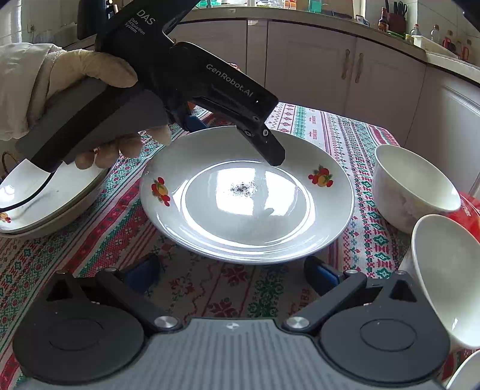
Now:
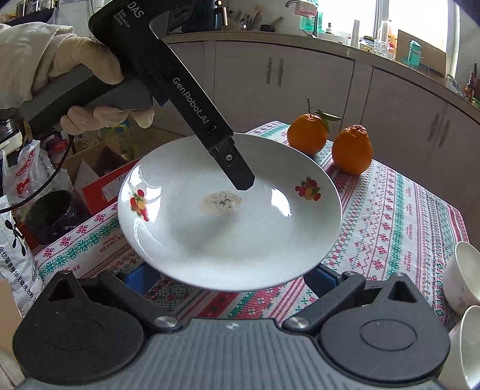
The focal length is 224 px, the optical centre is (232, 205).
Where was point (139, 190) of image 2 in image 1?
moved
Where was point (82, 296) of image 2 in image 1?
on the gripper
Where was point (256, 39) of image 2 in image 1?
hidden
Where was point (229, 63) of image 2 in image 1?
hidden
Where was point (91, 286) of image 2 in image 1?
on the gripper
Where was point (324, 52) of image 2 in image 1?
[214, 18]
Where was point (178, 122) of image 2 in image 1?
hidden
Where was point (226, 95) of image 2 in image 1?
hidden
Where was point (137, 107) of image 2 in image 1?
moved
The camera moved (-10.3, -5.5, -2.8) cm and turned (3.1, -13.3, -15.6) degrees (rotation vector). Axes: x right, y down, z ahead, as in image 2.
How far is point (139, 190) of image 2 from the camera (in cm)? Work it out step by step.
In image 1: it moved, so can't triangulate
Estimated depth ≈ 15.6 cm
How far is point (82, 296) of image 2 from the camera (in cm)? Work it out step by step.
In image 1: it moves with the camera, so can't triangulate
Estimated depth ≈ 6.1 cm
